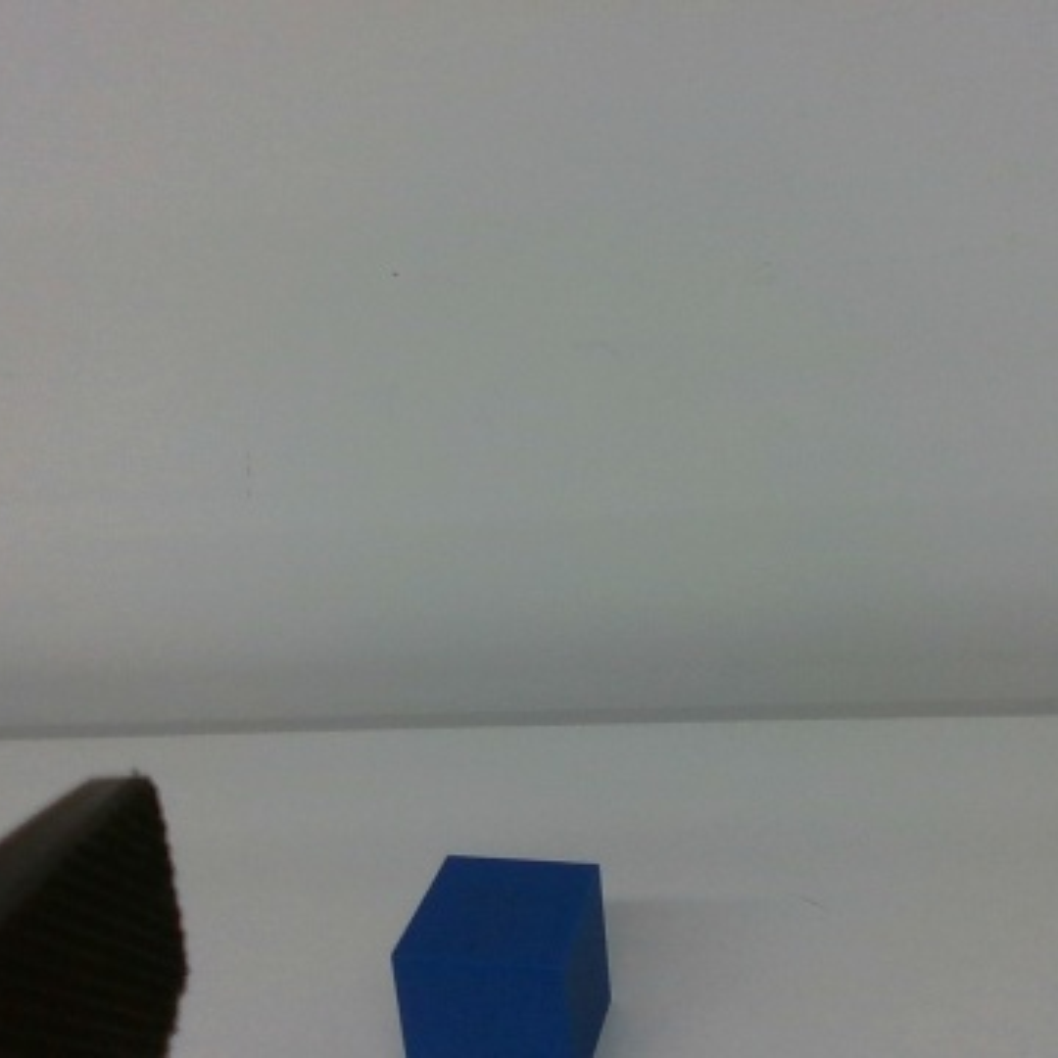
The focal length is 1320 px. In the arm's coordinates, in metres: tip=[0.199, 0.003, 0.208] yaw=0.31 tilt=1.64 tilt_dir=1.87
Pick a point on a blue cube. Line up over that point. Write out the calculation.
Blue cube: at (504, 950)
Where the gripper would land: below the image
Offset right in the image ≈ -0.042 m
Offset up in the image ≈ 0.224 m
Image right, in the arm's axes = (cos(yaw), sin(yaw)) = (cos(0.31), sin(0.31)) = (0.952, 0.305)
Image up, in the arm's axes = (-sin(yaw), cos(yaw)) = (-0.305, 0.952)
Move = offset right × image right + offset up × image up = -0.042 × (0.952, 0.305) + 0.224 × (-0.305, 0.952) = (-0.108, 0.200) m
Goal = tip + move = (0.199, 0.003) + (-0.108, 0.200) = (0.091, 0.203) m
Distance to move = √((-0.108)² + 0.200²) = 0.227 m
Lined up before the move (within 0.02 m)? 0.227 ≥ 0.02, so no
